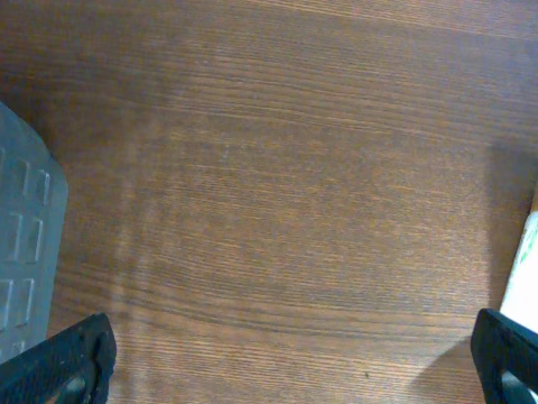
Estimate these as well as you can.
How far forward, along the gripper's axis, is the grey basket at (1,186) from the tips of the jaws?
11.2 cm
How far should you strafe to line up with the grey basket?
left: 16.3 cm
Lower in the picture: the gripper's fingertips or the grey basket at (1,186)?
the gripper's fingertips
